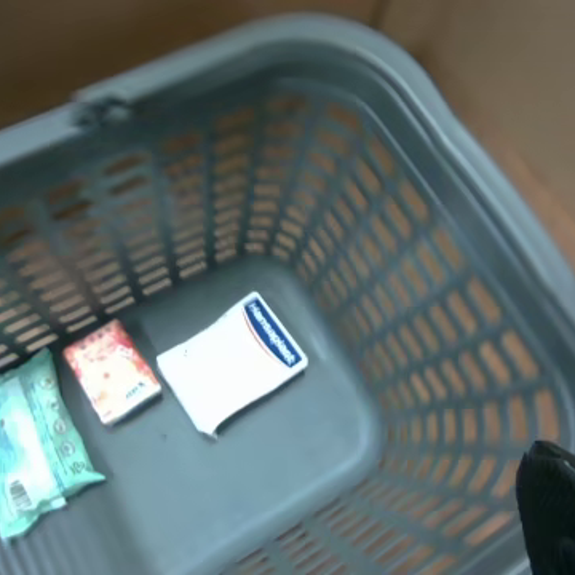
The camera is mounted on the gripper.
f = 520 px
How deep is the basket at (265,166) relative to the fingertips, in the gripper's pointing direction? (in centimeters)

about 29.7 centimeters

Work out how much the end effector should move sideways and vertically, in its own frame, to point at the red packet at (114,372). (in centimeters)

11.7 centimeters to the left, then 17.8 centimeters down

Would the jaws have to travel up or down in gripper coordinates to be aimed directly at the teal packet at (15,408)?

down

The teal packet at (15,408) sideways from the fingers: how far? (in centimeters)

19.1 centimeters to the left

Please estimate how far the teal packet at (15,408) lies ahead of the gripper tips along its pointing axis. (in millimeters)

about 255 millimeters

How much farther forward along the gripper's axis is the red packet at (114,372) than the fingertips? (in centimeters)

about 28.2 centimeters

